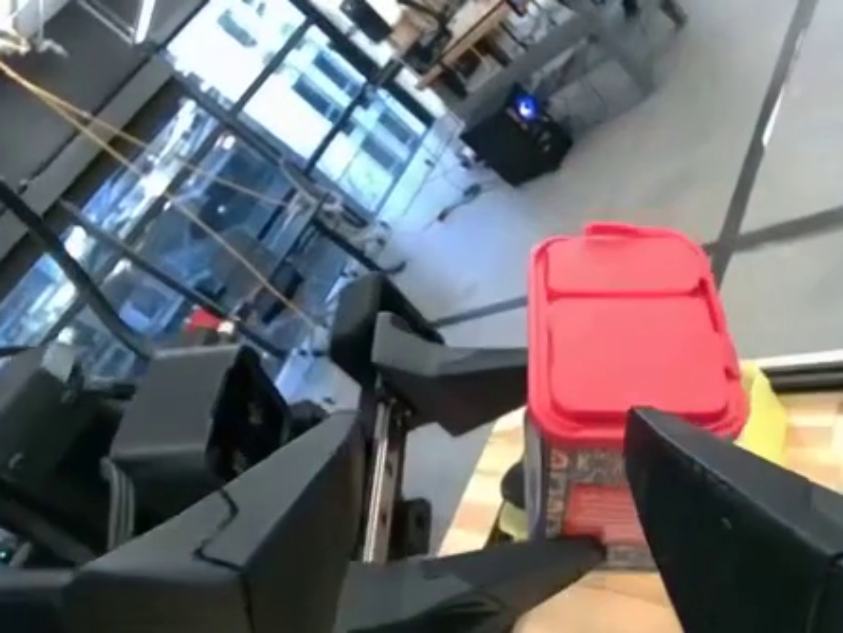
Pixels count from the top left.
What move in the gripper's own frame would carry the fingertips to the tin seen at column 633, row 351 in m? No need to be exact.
Right by 0.03 meters, up by 0.00 meters and forward by 0.04 meters
